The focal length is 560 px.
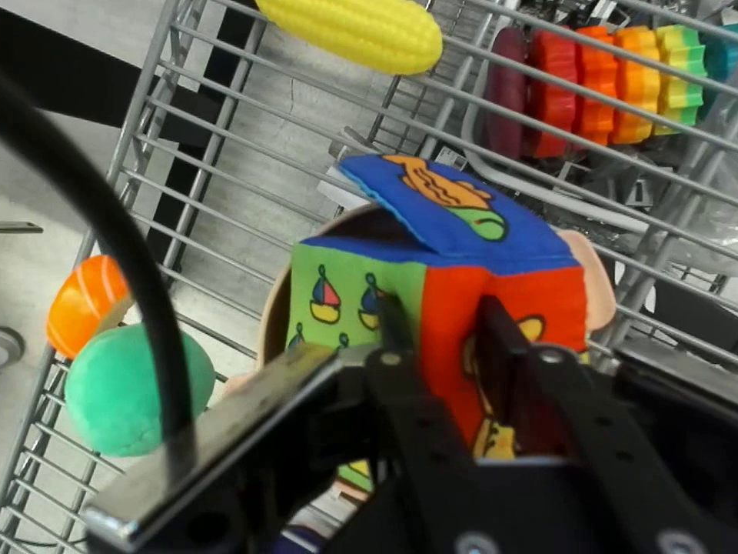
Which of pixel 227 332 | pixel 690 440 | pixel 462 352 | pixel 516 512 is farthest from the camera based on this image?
pixel 227 332

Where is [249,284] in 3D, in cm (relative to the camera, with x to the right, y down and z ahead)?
(-22.7, 1.4, 106.0)

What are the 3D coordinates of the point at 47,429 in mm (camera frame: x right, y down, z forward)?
(-196, 93, 336)

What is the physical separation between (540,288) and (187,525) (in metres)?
0.118

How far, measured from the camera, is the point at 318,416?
11.1 cm

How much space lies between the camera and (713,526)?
0.074 m

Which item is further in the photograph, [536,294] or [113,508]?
[536,294]

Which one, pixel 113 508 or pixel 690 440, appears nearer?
pixel 113 508

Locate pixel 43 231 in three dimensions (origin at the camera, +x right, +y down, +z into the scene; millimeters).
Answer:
(-650, -90, 1103)

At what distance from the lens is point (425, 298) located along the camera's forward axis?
154 mm

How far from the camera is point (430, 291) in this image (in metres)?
0.154

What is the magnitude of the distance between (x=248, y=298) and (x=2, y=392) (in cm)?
60.1

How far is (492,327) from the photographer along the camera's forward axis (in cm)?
14.2

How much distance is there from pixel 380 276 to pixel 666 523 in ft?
0.342

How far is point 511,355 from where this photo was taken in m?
0.129

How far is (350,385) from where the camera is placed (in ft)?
0.393

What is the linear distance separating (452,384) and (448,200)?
0.255 ft

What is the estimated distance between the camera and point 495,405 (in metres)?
0.134

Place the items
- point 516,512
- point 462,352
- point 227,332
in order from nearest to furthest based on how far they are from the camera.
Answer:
point 516,512, point 462,352, point 227,332

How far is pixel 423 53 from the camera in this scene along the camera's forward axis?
0.838ft

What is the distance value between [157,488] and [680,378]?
103 millimetres

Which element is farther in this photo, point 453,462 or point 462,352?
point 462,352

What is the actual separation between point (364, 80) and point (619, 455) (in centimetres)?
95.0
